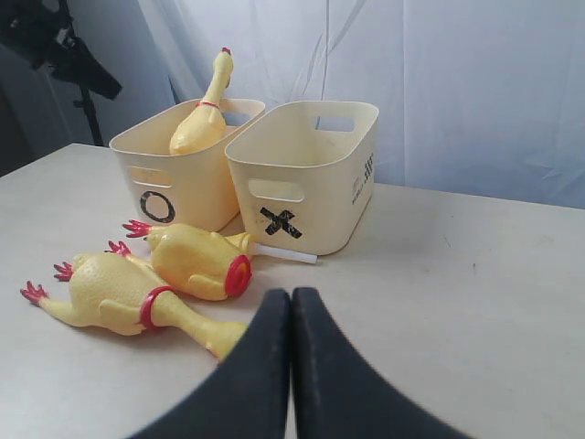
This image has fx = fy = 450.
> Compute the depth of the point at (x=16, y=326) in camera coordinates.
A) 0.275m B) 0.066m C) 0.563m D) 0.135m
C)
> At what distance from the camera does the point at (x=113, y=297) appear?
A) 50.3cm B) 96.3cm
A)
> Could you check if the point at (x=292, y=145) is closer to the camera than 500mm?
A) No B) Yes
A)
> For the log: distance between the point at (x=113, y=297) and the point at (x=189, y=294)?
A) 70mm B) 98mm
B)
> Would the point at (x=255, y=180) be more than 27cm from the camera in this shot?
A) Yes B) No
A)
